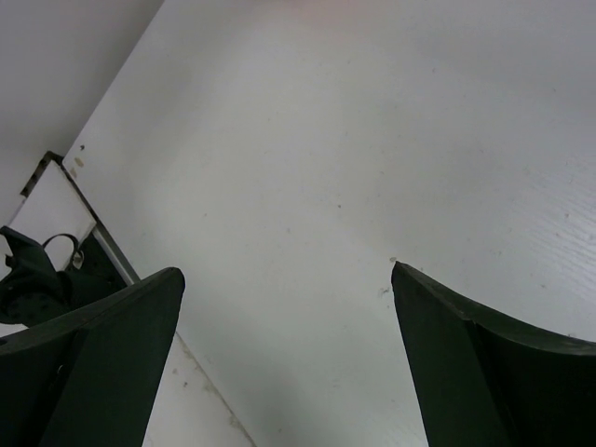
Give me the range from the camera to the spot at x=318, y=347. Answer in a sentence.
The camera sees the spot at x=318, y=347 at a depth of 31.9 centimeters.
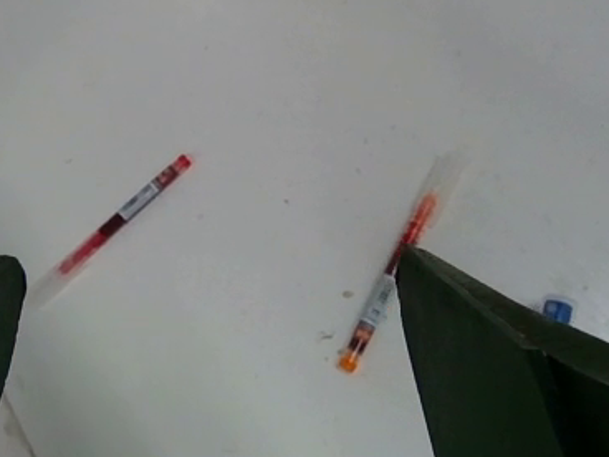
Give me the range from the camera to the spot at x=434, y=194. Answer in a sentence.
The camera sees the spot at x=434, y=194 at a depth of 39.9 centimeters.
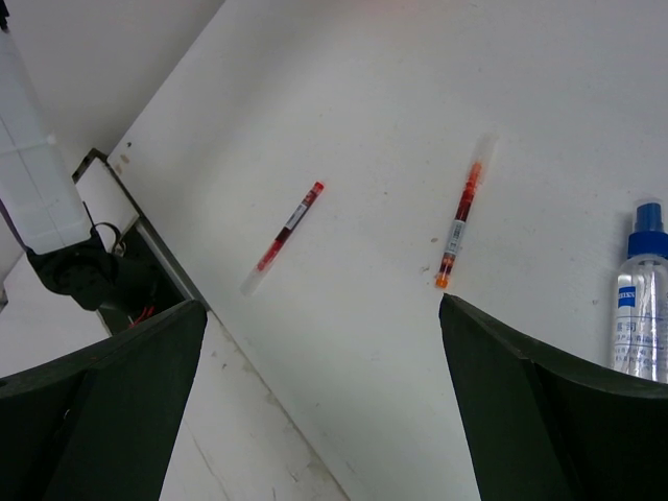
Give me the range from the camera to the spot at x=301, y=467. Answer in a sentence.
The camera sees the spot at x=301, y=467 at a depth of 35.4 centimeters.
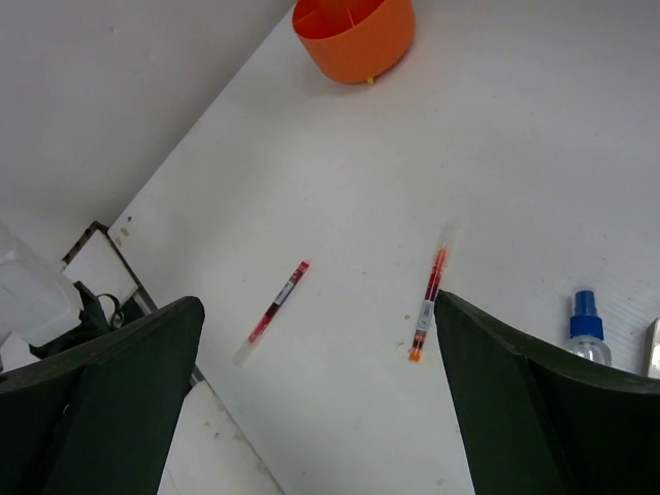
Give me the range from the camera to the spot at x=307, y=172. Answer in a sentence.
The camera sees the spot at x=307, y=172 at a depth of 54.0 centimeters.
